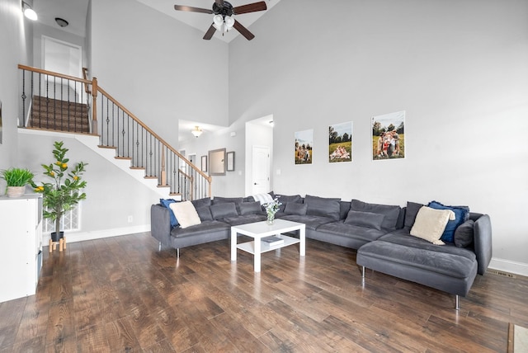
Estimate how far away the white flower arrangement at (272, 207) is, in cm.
361.9
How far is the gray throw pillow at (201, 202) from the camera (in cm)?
443.8
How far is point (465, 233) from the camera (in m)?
2.75
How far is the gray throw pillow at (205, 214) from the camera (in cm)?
427.7
